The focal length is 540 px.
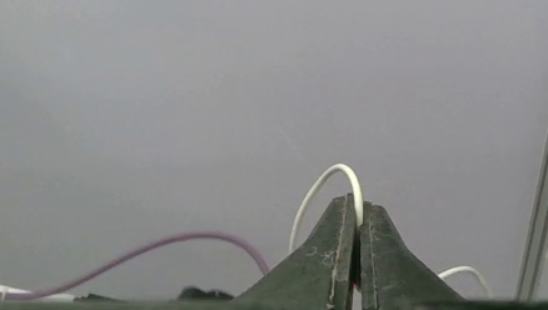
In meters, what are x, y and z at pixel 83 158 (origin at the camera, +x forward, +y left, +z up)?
(0.822, 0.264, -0.004)

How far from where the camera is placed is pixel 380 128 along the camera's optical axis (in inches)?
32.44

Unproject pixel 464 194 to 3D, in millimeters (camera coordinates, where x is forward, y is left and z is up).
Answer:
(882, -324, -67)

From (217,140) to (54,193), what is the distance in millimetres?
244

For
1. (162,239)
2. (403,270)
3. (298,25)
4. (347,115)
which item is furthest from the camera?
(162,239)

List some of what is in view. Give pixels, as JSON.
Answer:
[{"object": "white cable", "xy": [355, 185]}]

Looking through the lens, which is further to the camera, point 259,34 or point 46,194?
point 46,194

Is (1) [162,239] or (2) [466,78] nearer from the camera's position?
(2) [466,78]

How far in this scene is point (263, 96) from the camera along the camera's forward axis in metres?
0.796

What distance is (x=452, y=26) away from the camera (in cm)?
76.2

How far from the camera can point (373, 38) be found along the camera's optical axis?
2.510 feet

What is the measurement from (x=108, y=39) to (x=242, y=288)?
17.57 inches

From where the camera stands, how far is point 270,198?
86.5 centimetres

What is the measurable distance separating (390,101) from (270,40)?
7.93 inches

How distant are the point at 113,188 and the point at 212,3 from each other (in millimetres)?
310

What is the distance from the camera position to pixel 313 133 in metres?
0.822

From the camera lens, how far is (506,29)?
2.513 ft

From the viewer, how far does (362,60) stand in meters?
0.778
